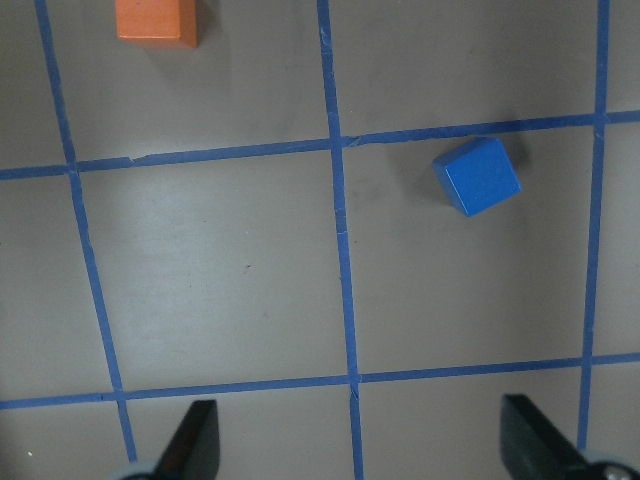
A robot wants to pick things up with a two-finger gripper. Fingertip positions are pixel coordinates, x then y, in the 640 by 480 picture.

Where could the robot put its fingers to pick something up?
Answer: [[434, 193], [510, 155]]

